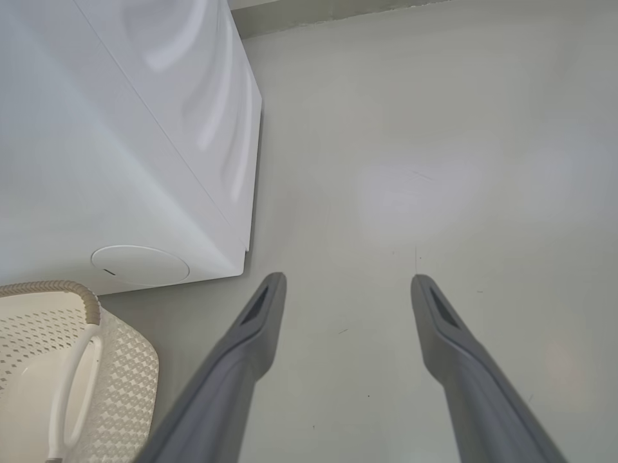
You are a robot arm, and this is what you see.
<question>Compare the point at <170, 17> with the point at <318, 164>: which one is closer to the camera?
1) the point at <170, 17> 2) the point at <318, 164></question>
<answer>1) the point at <170, 17></answer>
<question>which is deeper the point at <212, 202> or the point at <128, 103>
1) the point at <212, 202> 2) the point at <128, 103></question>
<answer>1) the point at <212, 202></answer>
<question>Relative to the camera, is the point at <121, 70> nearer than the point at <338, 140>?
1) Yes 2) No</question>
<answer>1) Yes</answer>
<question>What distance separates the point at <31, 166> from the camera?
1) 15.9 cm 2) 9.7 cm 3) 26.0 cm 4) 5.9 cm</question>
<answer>3) 26.0 cm</answer>
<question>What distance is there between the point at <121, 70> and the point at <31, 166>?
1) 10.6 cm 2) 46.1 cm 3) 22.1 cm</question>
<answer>1) 10.6 cm</answer>
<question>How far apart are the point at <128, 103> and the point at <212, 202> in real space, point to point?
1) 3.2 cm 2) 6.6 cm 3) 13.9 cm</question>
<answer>3) 13.9 cm</answer>
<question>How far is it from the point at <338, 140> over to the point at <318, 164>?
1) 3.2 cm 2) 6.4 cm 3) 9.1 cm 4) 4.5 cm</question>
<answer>2) 6.4 cm</answer>
